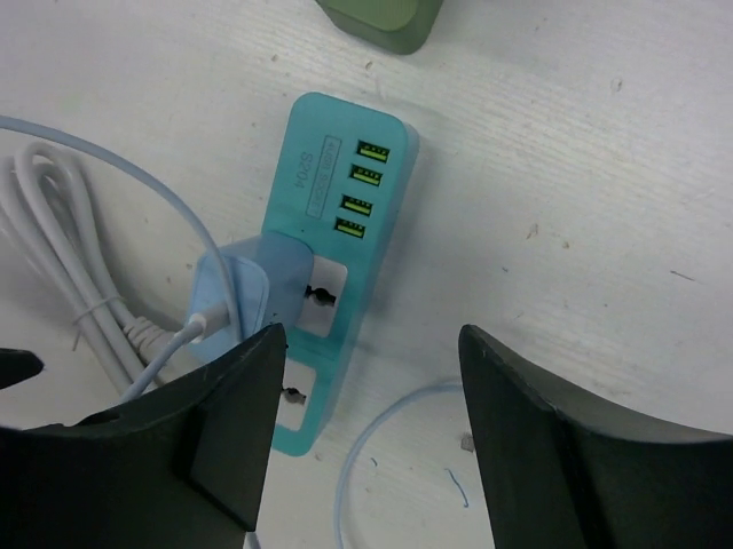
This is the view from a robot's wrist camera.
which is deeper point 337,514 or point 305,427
point 337,514
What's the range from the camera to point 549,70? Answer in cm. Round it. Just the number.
18
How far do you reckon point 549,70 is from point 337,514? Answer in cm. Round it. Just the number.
24
